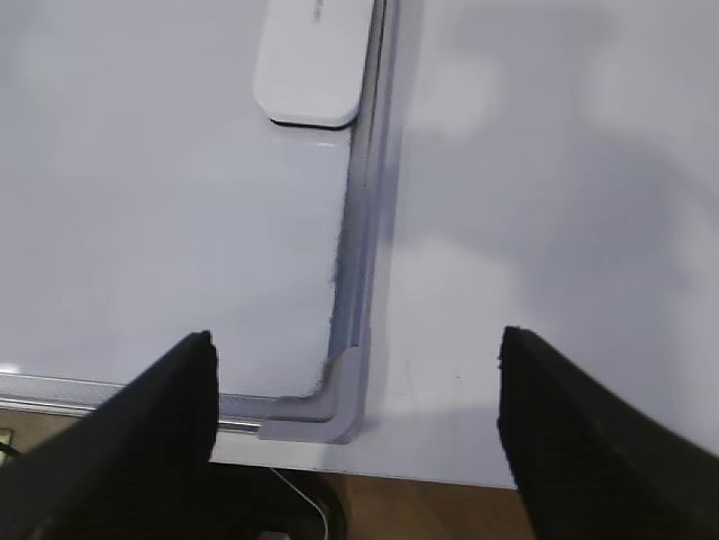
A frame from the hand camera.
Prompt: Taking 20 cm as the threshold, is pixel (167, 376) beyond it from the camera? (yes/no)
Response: No

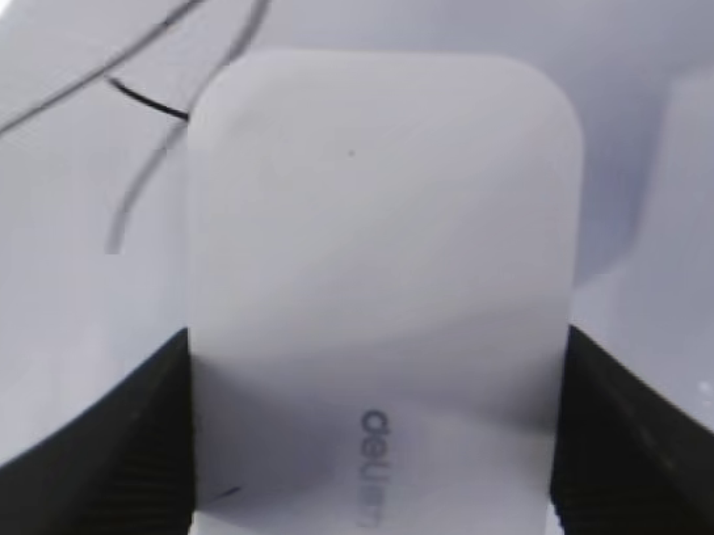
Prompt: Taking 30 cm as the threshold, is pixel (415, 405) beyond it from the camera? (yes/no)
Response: No

